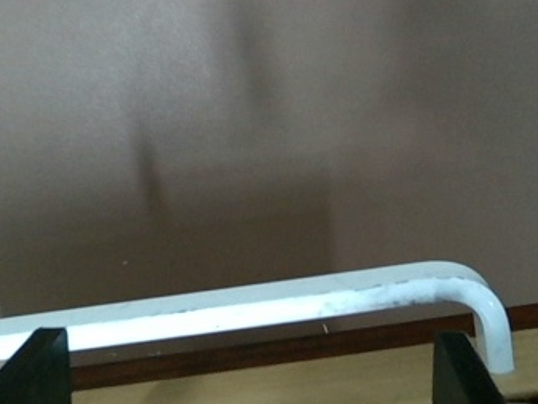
Input: distance gripper fingertips→the white handle? Round it. Reply in plain English.
Output: Distance is 4 cm.
